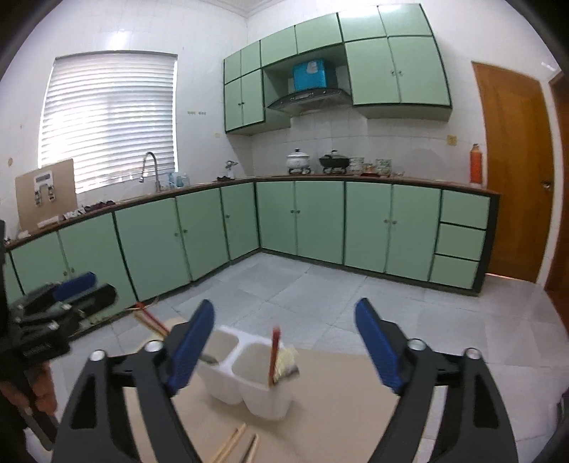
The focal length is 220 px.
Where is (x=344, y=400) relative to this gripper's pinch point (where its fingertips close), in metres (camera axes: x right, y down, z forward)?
(0.096, 0.217, 0.145)

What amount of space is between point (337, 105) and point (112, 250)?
2.248 m

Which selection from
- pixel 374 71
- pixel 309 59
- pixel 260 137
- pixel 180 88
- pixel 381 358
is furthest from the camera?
pixel 260 137

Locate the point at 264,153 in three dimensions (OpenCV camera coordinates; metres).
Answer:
(-0.245, -1.097, 2.543)

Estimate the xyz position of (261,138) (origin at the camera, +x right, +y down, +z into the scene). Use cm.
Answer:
(-28.7, -129.3, 250.3)

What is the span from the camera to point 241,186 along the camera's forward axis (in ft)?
6.377

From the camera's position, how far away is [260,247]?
2312mm

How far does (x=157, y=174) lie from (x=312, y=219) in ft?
4.643

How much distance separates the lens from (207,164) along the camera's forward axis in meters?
2.140

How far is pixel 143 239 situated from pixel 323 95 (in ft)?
5.695

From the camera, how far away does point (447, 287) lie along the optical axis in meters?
1.247

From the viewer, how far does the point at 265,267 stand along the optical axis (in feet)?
6.371

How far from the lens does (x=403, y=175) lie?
5.070 ft

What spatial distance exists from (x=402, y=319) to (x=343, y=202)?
0.931 metres

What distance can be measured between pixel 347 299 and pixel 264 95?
6.461 ft

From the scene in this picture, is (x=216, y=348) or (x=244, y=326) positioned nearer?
(x=216, y=348)

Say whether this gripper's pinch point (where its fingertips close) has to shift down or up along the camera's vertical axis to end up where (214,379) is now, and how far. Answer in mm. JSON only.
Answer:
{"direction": "down", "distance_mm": 150}

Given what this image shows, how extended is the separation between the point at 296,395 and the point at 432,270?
4.742 feet

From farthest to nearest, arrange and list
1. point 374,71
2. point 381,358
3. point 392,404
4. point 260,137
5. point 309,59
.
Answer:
1. point 260,137
2. point 309,59
3. point 374,71
4. point 392,404
5. point 381,358

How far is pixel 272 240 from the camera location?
2157 mm

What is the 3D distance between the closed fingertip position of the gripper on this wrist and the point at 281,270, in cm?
175.4

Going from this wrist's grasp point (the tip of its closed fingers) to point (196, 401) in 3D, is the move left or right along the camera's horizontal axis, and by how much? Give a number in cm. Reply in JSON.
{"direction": "left", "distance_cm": 15.1}

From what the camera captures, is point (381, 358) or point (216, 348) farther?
point (216, 348)

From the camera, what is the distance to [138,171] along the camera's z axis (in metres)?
1.566

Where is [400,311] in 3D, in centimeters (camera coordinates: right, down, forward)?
(72.2, 42.8, 117.5)

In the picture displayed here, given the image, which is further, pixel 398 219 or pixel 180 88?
pixel 180 88

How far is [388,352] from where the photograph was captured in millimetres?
81
